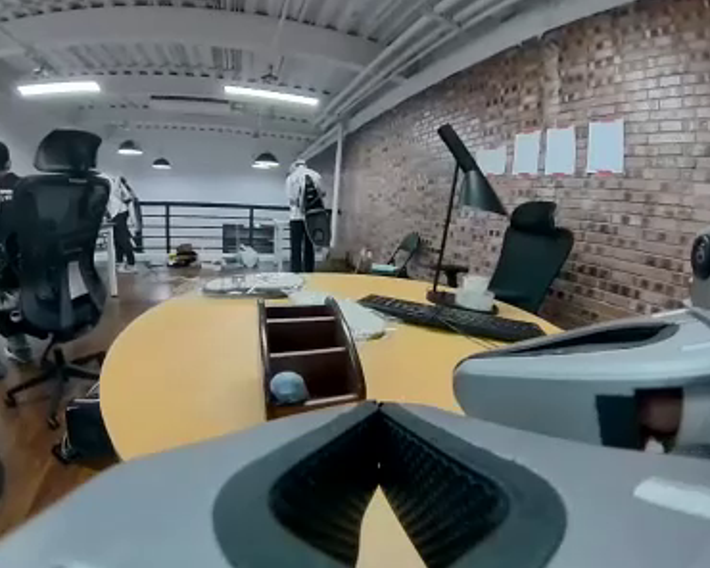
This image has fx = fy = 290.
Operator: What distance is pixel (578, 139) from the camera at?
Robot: 1.3 m
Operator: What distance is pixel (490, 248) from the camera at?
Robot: 2.1 m
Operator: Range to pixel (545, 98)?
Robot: 1.5 m
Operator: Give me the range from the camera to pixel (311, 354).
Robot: 0.3 m
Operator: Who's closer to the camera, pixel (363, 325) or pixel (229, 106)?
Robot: pixel (363, 325)
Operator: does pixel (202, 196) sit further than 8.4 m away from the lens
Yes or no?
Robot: no
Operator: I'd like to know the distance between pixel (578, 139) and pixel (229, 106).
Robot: 5.1 m
